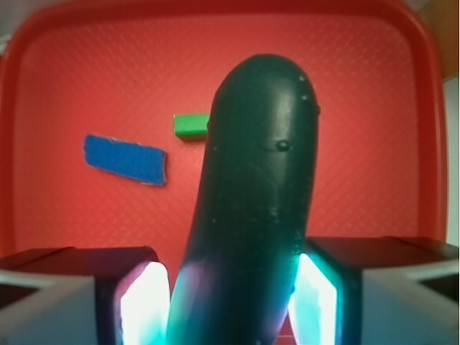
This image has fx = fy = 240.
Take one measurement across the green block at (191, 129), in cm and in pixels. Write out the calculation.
True size ~ 2.4 cm
Edges: (191, 114), (191, 141)
Apparent size = 141 - 114 = 27 px
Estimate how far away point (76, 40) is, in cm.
22.1
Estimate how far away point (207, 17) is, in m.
0.215
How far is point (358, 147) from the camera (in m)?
0.206
